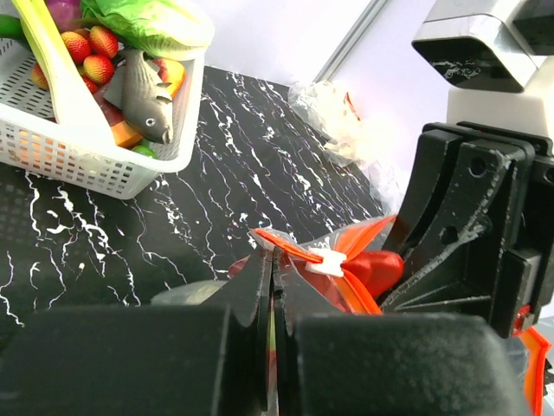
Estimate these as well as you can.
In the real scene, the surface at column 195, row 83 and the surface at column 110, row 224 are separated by 23.0 centimeters, point to point.
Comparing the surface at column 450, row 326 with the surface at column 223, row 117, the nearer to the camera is the surface at column 450, row 326.
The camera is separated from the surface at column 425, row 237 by 16.6 centimeters.
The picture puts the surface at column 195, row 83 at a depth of 47.7 centimeters.
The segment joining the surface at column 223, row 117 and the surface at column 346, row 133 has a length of 34.2 centimeters.
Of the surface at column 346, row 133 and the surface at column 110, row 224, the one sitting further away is the surface at column 346, row 133.
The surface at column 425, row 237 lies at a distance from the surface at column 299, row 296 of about 10.1 centimeters.
